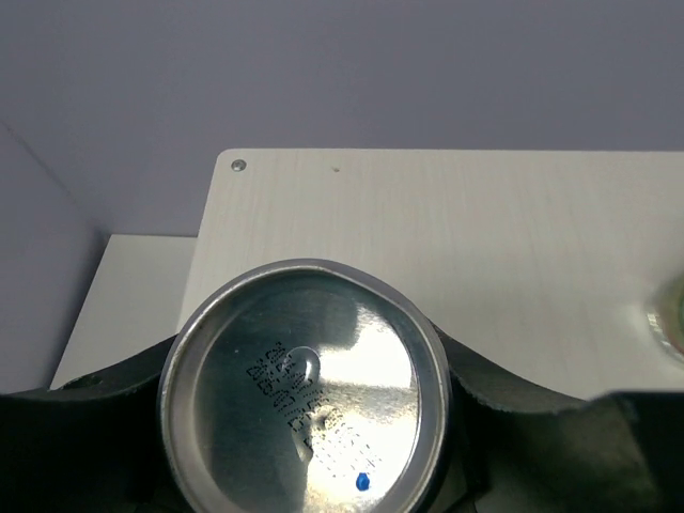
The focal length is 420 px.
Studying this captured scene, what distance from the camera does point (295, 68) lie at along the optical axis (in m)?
0.440

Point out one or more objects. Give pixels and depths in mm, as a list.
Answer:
- held can (305, 374): 84 mm

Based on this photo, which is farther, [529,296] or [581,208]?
[581,208]

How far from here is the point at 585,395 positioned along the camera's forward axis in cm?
24.0

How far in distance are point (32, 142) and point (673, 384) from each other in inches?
28.62

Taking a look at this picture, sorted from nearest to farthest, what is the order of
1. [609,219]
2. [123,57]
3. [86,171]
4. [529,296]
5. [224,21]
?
[529,296] → [609,219] → [224,21] → [123,57] → [86,171]

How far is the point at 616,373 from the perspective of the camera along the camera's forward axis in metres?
0.245

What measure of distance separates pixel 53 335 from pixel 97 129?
1.046 feet

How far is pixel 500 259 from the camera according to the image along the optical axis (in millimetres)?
286

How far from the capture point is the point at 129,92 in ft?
1.576

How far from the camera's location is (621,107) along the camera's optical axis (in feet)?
1.484

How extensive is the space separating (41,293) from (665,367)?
716mm

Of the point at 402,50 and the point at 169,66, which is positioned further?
the point at 169,66

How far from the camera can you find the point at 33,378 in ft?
1.922

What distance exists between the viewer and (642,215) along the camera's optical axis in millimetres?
301

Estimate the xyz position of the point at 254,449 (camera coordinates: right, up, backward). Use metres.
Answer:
(-0.016, -0.036, -0.080)

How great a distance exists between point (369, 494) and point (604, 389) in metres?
0.225

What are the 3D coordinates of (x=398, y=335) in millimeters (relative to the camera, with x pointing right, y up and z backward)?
(12, -15, -84)
